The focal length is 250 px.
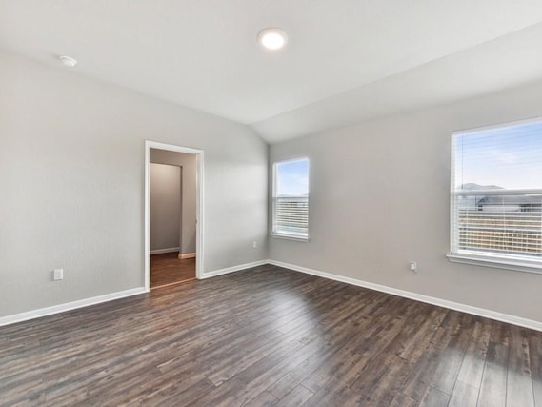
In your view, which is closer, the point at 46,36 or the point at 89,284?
the point at 46,36

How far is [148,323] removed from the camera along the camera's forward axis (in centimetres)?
272

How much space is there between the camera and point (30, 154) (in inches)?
111

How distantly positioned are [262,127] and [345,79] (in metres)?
2.14

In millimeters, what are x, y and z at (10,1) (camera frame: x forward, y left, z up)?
(1974, 1981, 1536)

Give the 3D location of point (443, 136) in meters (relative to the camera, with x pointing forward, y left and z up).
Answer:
(3.14, -2.18, 0.84)

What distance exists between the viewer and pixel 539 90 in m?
2.53

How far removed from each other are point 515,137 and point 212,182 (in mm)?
4101

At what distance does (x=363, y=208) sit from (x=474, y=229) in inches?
54.7

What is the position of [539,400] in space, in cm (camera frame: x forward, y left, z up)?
(163, -178, -131)

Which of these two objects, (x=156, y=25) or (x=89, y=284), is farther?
(x=89, y=284)

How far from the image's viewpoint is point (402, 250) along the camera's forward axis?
3.49m

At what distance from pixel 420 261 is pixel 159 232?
5.88m

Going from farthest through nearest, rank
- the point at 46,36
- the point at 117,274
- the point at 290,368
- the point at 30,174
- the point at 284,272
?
the point at 284,272, the point at 117,274, the point at 30,174, the point at 46,36, the point at 290,368

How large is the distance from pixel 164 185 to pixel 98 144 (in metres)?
3.59

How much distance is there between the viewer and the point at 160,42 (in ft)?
7.95

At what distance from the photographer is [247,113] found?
4.36 metres

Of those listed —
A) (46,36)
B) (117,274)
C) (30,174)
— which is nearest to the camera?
(46,36)

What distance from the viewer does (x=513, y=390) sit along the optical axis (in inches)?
67.8

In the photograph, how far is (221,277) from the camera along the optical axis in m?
4.36

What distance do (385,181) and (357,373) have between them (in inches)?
102

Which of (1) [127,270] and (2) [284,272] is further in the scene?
(2) [284,272]

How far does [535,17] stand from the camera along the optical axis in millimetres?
1960
